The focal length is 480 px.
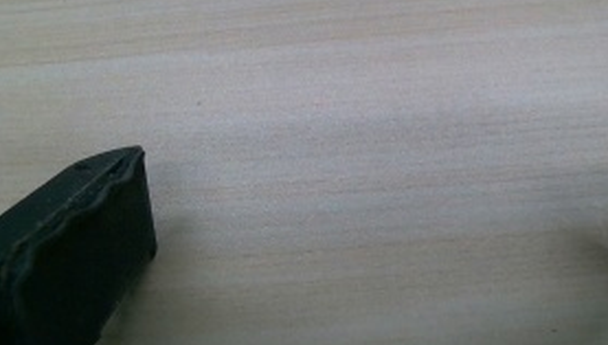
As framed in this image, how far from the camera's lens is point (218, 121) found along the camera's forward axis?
4.44 inches

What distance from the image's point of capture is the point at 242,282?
0.098 m

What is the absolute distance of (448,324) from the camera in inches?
3.61

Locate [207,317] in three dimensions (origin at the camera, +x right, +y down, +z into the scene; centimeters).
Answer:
(-1.9, 2.8, 9.6)

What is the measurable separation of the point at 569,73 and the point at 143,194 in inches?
3.92

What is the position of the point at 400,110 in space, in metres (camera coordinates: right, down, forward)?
(0.023, -0.014, 0.110)

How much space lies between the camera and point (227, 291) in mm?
98

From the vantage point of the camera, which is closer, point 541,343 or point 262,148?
point 541,343

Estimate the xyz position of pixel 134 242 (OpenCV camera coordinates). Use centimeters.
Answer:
(-2.8, 1.2, 8.3)

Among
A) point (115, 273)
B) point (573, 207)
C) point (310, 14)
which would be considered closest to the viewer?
point (115, 273)

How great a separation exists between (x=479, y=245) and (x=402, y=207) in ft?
0.057

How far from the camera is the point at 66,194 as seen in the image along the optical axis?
0.071 meters

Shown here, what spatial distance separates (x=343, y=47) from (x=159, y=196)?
56mm

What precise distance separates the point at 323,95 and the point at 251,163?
0.024 m

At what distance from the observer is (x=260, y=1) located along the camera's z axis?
0.125m

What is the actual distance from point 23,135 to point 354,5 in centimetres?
8.6

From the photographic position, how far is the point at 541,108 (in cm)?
10.7

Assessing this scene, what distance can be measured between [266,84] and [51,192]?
0.057 metres

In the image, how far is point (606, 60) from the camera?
11.1 cm

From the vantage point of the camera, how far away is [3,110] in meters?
0.118

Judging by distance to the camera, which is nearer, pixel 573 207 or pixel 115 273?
pixel 115 273

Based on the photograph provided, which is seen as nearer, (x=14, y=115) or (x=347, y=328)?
(x=347, y=328)

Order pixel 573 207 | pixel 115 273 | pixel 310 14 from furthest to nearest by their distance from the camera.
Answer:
pixel 310 14 → pixel 573 207 → pixel 115 273
